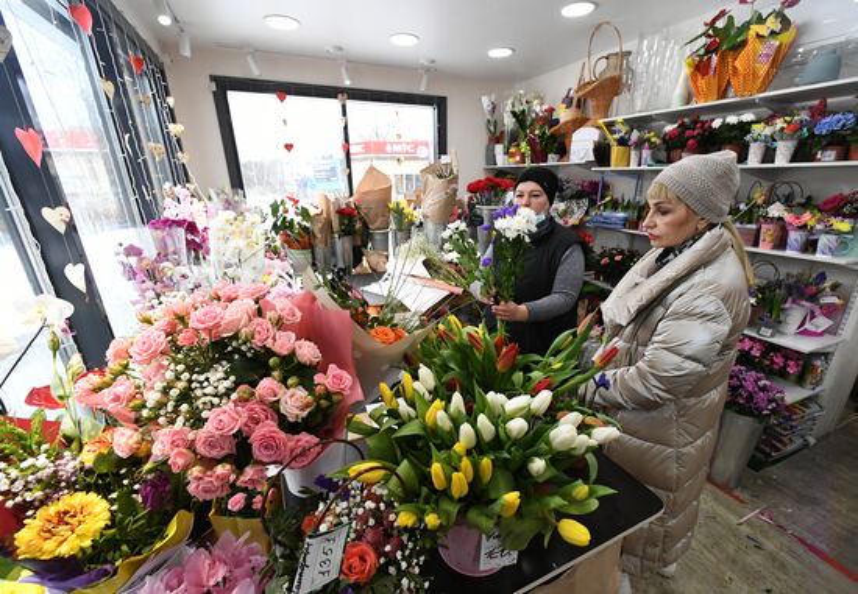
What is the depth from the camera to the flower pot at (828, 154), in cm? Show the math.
Edges: (816, 154), (844, 154)
True size across the view ≈ 13.9 cm
Apparent size = 844 - 816 = 28 px
Focal length ≈ 360 px
Depth = focal length × true size / apparent size = 360 × 13.9 / 28 = 178.7 cm
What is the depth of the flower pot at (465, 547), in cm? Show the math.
Edges: (457, 524), (479, 576)
True size across the view ≈ 9.6 cm
Apparent size = √((479 - 457)² + (576 - 524)²) = 56 px
Depth = focal length × true size / apparent size = 360 × 9.6 / 56 = 61.7 cm
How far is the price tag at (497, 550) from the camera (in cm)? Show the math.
Edges: (479, 552), (518, 552)
True size across the view ≈ 6.3 cm
Apparent size = 518 - 479 = 39 px
Depth = focal length × true size / apparent size = 360 × 6.3 / 39 = 58.2 cm
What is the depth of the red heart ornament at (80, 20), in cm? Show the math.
Edges: (74, 3), (90, 34)
True size across the view ≈ 11.2 cm
Apparent size = √((90 - 74)² + (34 - 3)²) = 35 px
Depth = focal length × true size / apparent size = 360 × 11.2 / 35 = 115.2 cm
